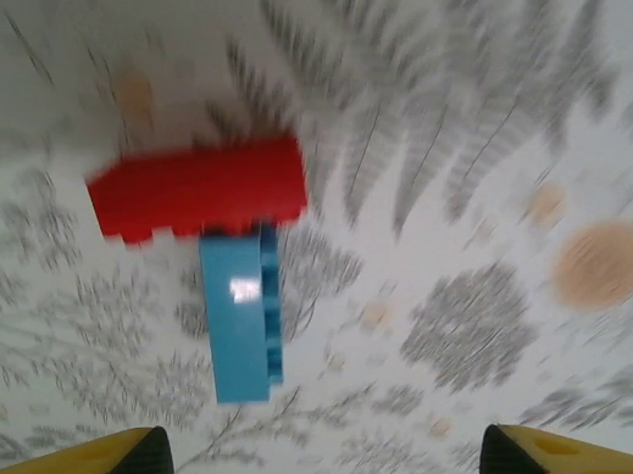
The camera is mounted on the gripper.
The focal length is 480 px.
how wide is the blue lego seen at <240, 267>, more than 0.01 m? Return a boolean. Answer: True
